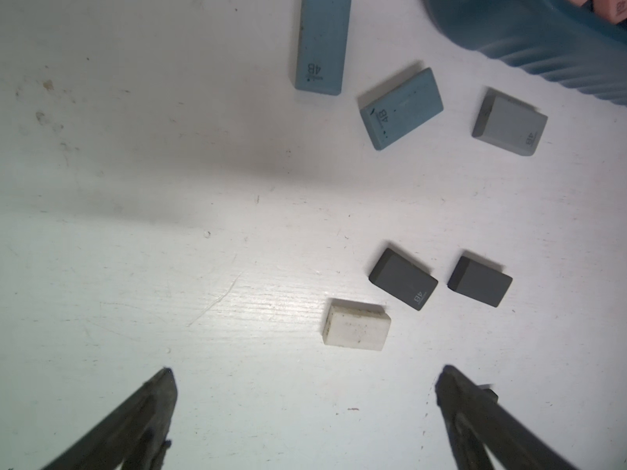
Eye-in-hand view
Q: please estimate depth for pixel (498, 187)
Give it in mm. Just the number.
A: 190
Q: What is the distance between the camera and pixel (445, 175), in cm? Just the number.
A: 18
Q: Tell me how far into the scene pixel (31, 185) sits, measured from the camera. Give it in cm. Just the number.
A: 13
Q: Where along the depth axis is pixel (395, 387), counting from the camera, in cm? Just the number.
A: 22
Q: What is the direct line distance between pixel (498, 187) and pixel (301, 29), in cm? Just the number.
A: 16
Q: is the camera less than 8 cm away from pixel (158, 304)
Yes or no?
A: No.
